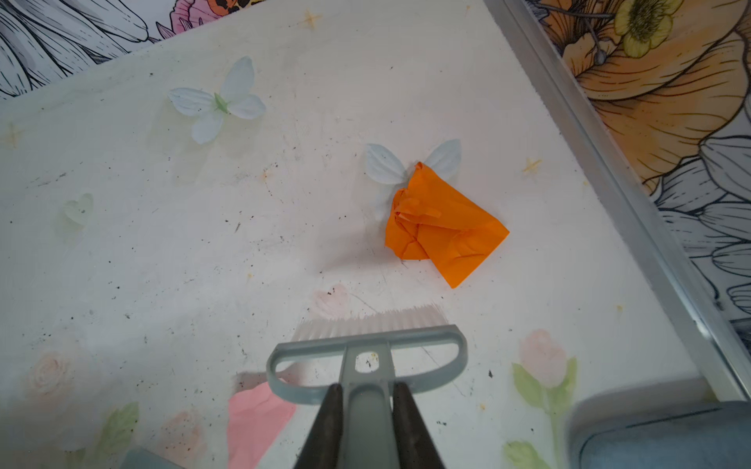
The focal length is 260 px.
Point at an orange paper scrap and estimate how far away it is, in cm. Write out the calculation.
Location: (439, 228)
Opposite edges: (416, 259), (464, 196)
Span in the image = sqrt((464 - 416)^2 + (259 - 196)^2) = 79 px
Physical span: about 7.8 cm
Distance from the camera = focal length * physical span / span in the image = 260 * 7.8 / 79 = 25.7 cm
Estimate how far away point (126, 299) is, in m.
0.266
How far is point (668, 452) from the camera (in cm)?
19.0
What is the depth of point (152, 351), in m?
0.254
